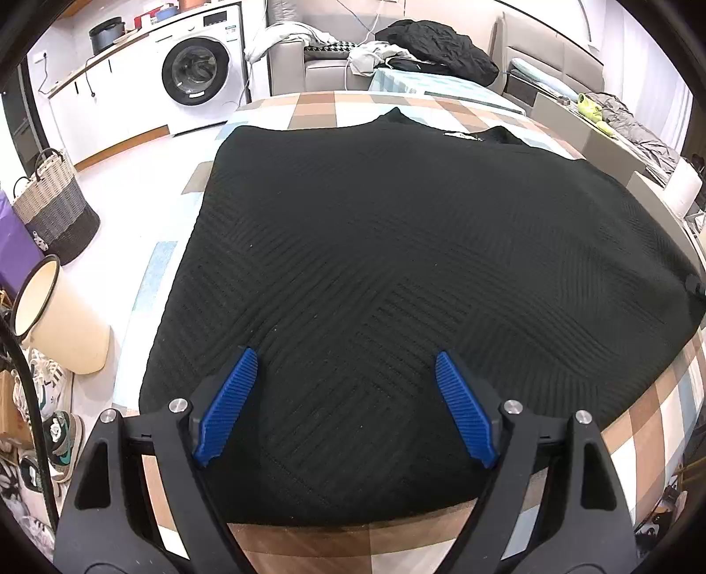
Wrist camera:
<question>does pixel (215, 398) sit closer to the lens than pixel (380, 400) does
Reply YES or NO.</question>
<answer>YES</answer>
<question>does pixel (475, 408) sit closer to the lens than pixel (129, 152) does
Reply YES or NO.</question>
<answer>YES</answer>
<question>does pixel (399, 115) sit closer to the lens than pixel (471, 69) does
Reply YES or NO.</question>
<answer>YES</answer>
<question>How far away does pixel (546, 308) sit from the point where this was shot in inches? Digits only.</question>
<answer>5.4</answer>
